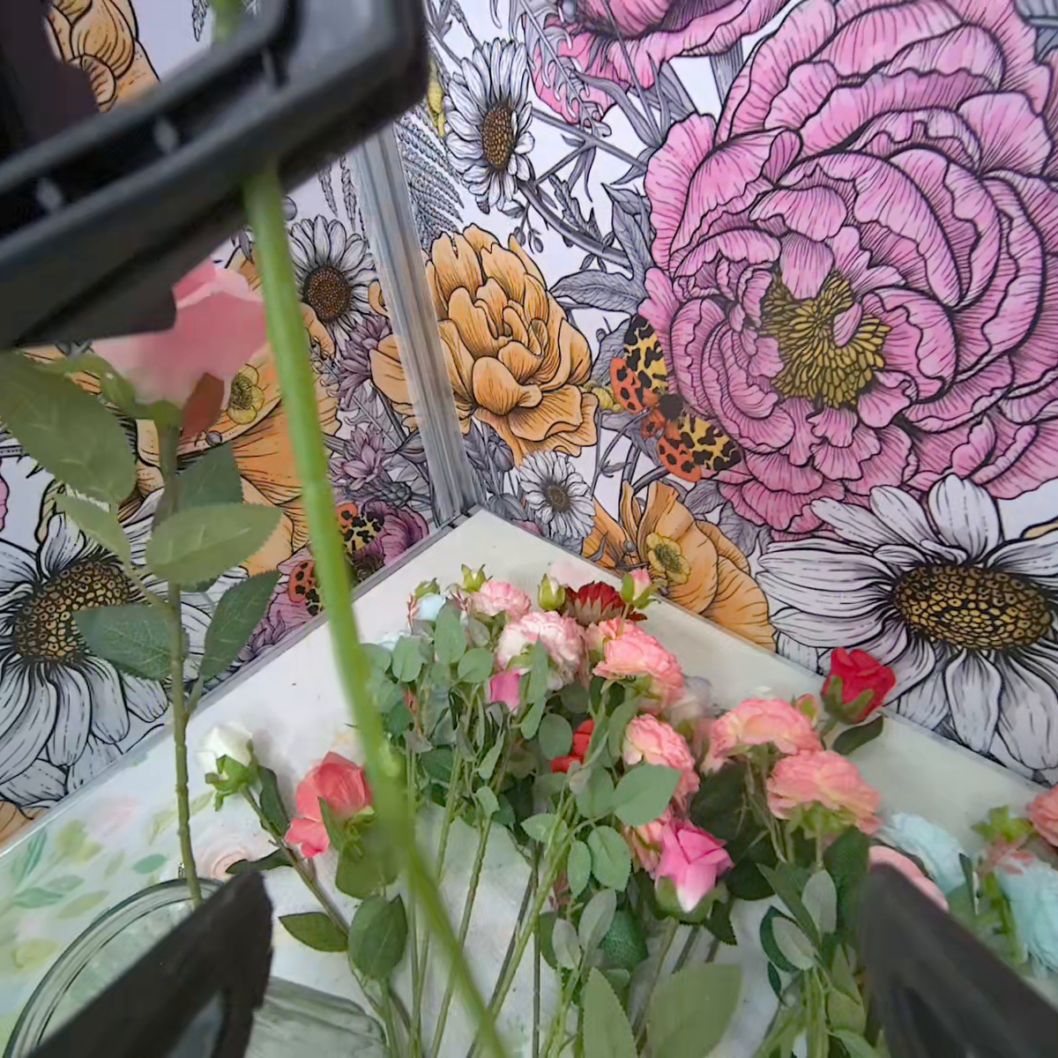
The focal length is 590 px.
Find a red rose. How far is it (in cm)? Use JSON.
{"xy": [861, 681], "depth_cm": 52.3}
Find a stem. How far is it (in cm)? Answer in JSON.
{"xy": [262, 189], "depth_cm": 7.6}
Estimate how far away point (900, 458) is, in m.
0.444
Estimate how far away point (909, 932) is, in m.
0.080
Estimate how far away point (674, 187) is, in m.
0.455
